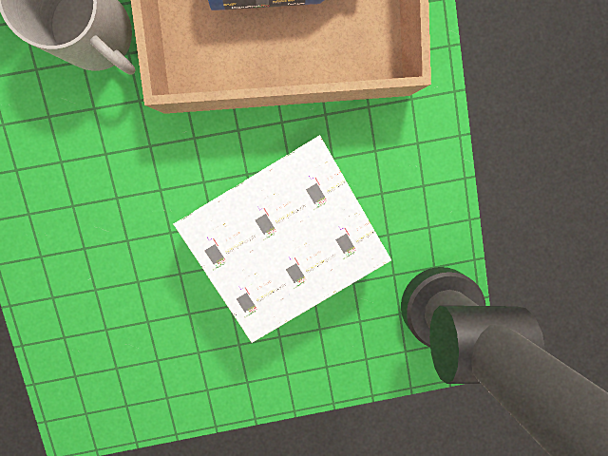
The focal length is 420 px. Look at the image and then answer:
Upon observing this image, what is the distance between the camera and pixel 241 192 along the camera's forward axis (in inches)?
17.34

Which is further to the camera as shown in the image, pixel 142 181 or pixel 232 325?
pixel 232 325

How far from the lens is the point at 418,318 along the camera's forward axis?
1.734 feet

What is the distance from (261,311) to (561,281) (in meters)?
1.493

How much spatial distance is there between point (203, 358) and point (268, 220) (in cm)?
23.2

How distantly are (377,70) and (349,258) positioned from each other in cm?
23.4

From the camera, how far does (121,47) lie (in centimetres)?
47.8

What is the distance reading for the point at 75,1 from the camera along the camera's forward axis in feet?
1.580

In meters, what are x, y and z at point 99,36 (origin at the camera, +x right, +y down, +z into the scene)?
(-0.206, -0.193, 0.425)

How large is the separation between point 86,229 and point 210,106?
219mm

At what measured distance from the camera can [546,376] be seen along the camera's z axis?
0.311 meters

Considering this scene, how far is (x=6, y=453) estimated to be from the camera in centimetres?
154.9

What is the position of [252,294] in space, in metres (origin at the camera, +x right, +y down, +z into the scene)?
(-0.056, 0.072, 0.457)

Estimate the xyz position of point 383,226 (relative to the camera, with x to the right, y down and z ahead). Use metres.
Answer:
(0.102, -0.002, 0.544)

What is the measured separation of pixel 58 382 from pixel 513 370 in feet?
1.775

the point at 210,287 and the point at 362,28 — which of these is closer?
the point at 362,28

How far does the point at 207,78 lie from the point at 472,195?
361 mm

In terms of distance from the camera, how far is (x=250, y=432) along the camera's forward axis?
1588 mm

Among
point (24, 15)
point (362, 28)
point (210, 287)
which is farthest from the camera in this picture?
point (210, 287)

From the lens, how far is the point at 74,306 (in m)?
0.539

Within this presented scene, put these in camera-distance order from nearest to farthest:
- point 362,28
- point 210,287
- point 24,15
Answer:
point 24,15
point 362,28
point 210,287

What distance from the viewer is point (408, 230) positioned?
0.547m

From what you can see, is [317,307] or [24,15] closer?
[24,15]
